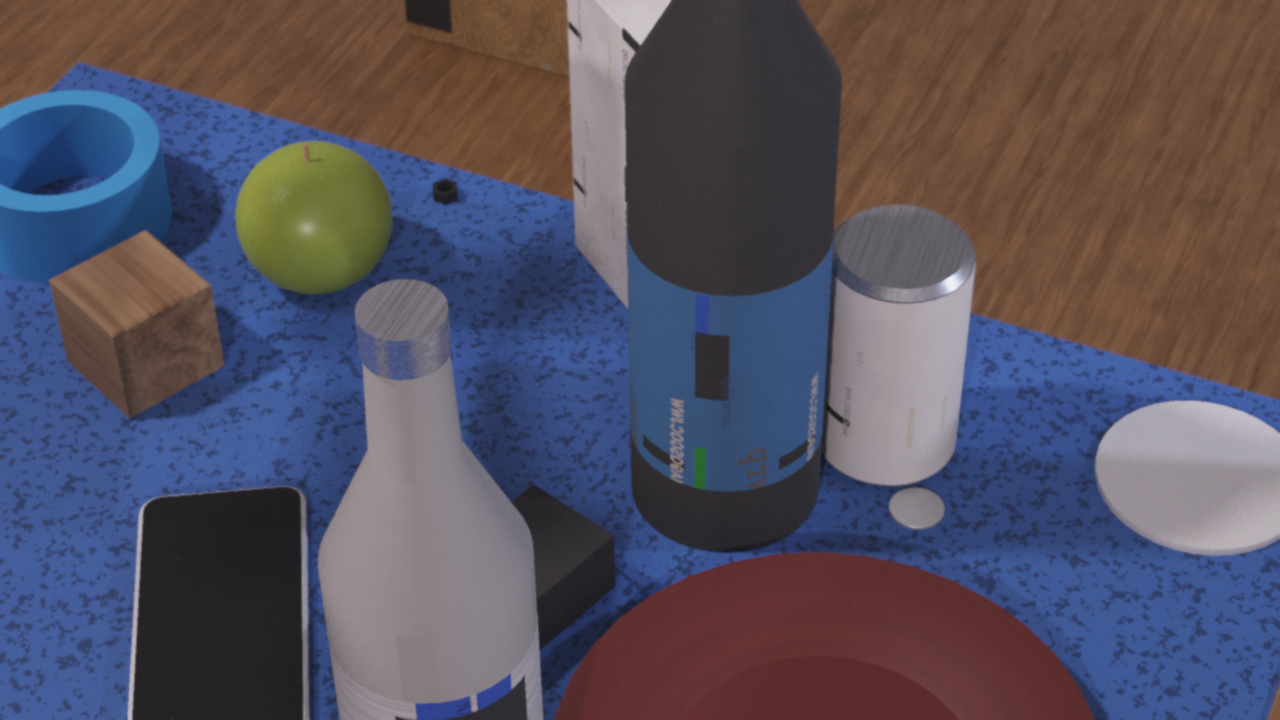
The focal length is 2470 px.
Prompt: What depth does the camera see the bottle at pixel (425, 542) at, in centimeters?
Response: 83.2 centimetres

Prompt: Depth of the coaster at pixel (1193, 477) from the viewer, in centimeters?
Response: 115.0 centimetres

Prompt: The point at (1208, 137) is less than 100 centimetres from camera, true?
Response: no

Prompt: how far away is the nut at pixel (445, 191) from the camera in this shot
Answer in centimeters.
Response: 131.8 centimetres

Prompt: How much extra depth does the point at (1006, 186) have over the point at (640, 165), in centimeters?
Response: 161.7 centimetres

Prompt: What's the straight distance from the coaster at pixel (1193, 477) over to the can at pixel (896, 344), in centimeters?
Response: 16.9 centimetres

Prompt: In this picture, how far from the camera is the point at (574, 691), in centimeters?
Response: 104.2 centimetres

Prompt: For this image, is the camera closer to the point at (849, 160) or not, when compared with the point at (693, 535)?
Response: no

